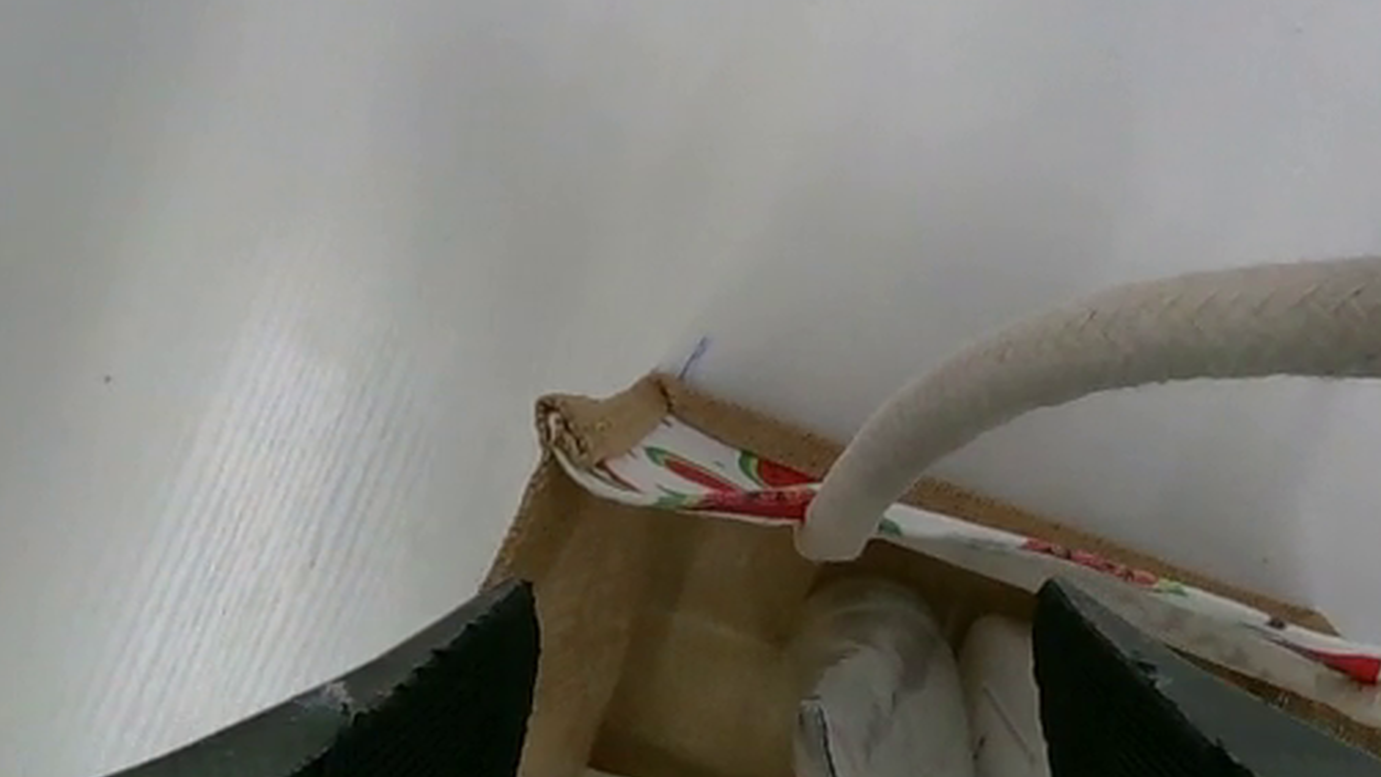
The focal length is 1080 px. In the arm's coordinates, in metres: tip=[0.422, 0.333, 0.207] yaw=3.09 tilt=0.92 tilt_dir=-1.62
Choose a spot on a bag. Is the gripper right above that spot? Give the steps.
Bag: at (712, 506)
Going straight down, the gripper lands at: (788, 540)
Offset right in the image ≈ -0.012 m
Offset up in the image ≈ 0.011 m
Image right, in the arm's axes = (cos(yaw), sin(yaw)) = (cos(3.09), sin(3.09)) = (-0.999, 0.052)
Image up, in the arm's axes = (-sin(yaw), cos(yaw)) = (-0.052, -0.999)
Move = offset right × image right + offset up × image up = -0.012 × (-0.999, 0.052) + 0.011 × (-0.052, -0.999) = (0.011, -0.012) m
New position = tip + move = (0.422, 0.333) + (0.011, -0.012) = (0.433, 0.321) m
Distance to move = √(0.011² + (-0.012)²) = 0.016 m
Lined up (within 0.02 m)? 0.016 < 0.02, so yes
